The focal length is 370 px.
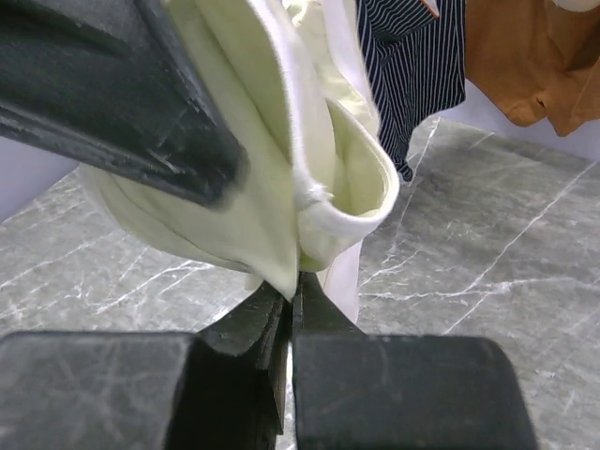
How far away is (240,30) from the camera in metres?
0.104

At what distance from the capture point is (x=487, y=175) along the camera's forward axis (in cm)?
55.7

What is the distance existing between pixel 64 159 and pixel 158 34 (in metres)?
0.770

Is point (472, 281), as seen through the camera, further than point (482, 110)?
No

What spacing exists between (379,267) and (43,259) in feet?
1.693

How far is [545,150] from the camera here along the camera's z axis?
57.5cm

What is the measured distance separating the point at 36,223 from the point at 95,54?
2.312ft

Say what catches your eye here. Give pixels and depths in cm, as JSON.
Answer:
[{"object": "tan-brown underwear", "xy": [525, 56], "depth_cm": 50.3}, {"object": "cream-beige underwear", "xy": [253, 187], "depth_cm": 11.3}]

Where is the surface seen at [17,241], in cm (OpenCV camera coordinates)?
(-48.0, 3.0, 60.4)

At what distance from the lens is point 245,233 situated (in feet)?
0.373

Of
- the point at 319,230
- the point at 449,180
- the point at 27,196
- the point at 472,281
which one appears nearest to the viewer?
the point at 319,230

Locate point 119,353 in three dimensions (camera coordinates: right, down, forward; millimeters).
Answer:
(-17, 12, 33)

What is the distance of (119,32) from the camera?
2.45 inches

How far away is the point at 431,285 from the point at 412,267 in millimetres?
33

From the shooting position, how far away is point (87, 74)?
6.4 cm

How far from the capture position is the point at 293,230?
11.3 cm

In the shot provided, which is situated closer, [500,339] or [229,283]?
[500,339]

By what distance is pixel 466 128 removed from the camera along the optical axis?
628 mm
